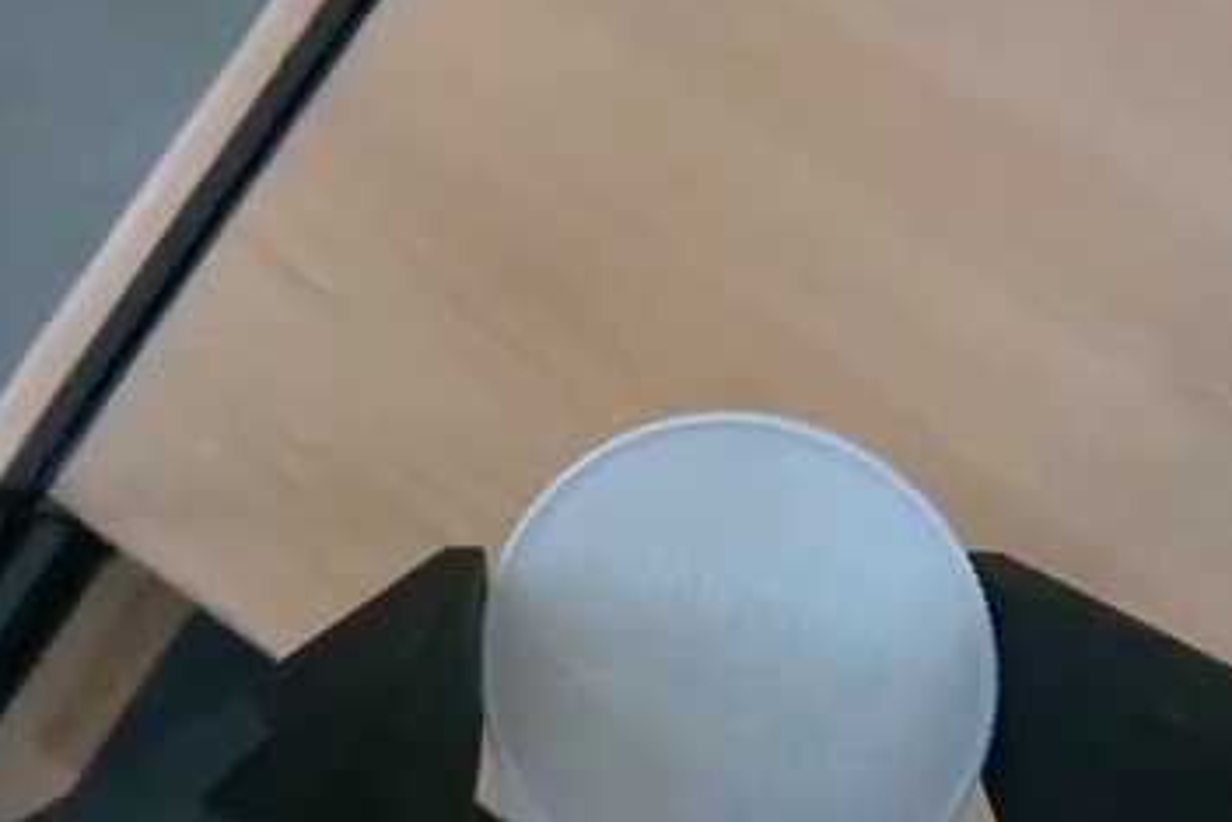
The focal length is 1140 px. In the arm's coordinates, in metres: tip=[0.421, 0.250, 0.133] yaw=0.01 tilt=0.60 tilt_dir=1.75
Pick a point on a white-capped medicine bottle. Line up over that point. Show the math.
White-capped medicine bottle: pixel (743, 662)
Where the gripper would land: (727, 599)
Error right in the picture ≈ 0.002 m
Error up in the picture ≈ -0.006 m
Picture right, in the arm's axes = (cos(yaw), sin(yaw)) = (cos(0.01), sin(0.01)) = (1.000, 0.010)
Picture up, in the arm's axes = (-sin(yaw), cos(yaw)) = (-0.010, 1.000)
Move = error right × picture right + error up × picture up = 0.002 × (1.000, 0.010) + (-0.006) × (-0.010, 1.000) = (0.002, -0.006) m
New position = tip + move = (0.421, 0.250) + (0.002, -0.006) = (0.423, 0.244) m
Distance to move = √(0.002² + (-0.006)²) = 0.006 m
Already lined up (within 0.02 m)? 0.006 < 0.02, so yes
